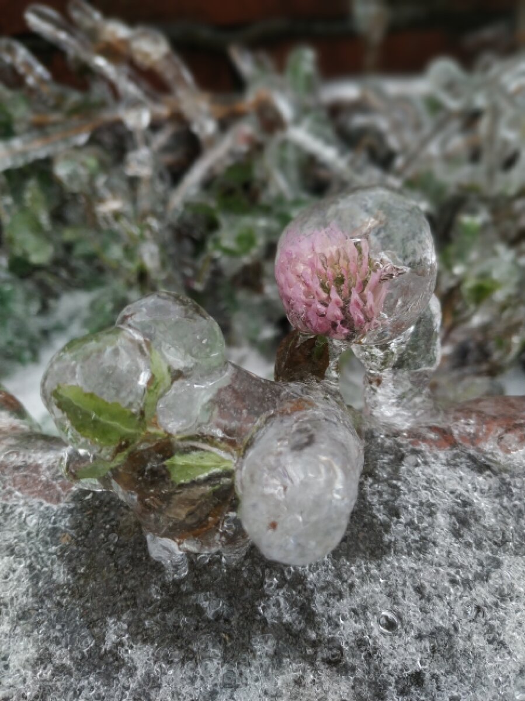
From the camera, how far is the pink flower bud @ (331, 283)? The depth is 224 millimetres.
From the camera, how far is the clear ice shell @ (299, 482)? The depth is 201 millimetres.
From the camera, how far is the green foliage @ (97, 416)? The depth is 212 millimetres.
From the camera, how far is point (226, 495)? The depth is 220 millimetres.
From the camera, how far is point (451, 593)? The depth is 228 millimetres.
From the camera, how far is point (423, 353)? The depth is 252 millimetres.
